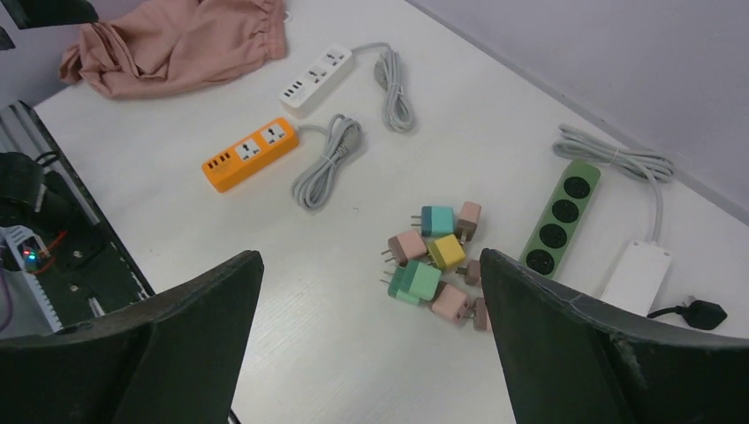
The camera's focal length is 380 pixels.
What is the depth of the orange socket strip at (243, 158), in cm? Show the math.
True span ≈ 15.8 cm
Opposite edges: (208, 180), (293, 128)
Span in pixels = √((293 − 208)² + (180 − 128)²) = 100 px
Depth = focal length × true span / span in pixels = 380 × 15.8 / 100 = 60.0 cm
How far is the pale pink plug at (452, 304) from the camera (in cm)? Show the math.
True span ≈ 4.5 cm
Opposite edges: (437, 296), (467, 312)
Span in pixels = √((467 − 437)² + (312 − 296)²) = 34 px
Depth = focal length × true span / span in pixels = 380 × 4.5 / 34 = 50.3 cm
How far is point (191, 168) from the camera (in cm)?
65.1
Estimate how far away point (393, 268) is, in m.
0.555
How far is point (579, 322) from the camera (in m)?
0.078
